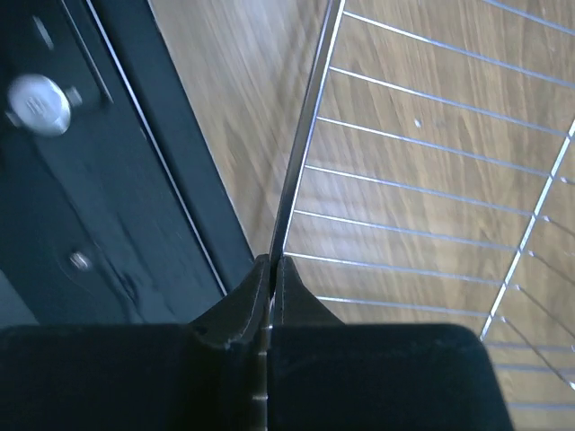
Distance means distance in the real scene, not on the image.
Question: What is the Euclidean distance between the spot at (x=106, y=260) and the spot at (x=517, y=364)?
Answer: About 39.6 cm

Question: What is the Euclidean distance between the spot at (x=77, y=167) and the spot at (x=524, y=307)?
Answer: About 39.4 cm

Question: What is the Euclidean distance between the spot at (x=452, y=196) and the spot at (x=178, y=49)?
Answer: About 22.5 cm

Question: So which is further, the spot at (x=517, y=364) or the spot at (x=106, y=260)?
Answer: The spot at (x=517, y=364)

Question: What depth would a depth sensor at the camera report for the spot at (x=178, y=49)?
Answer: About 21.2 cm

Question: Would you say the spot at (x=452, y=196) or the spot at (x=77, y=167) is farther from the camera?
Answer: The spot at (x=452, y=196)

